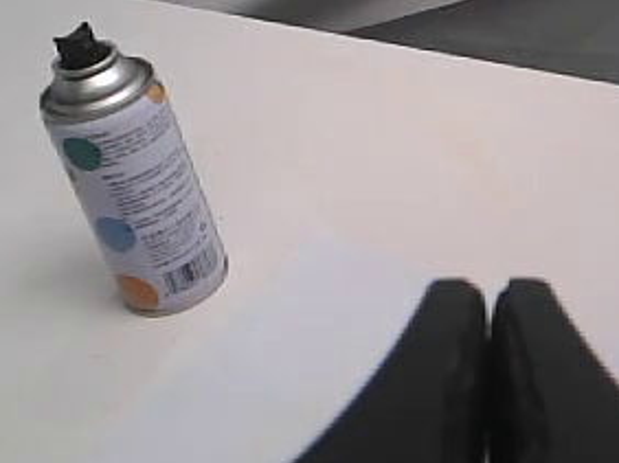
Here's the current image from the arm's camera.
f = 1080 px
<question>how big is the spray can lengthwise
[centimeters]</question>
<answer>Around 15.8 cm.</answer>
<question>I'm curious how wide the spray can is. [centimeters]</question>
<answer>Around 5.6 cm.</answer>
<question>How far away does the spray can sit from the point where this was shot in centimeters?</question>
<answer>Around 51.3 cm.</answer>
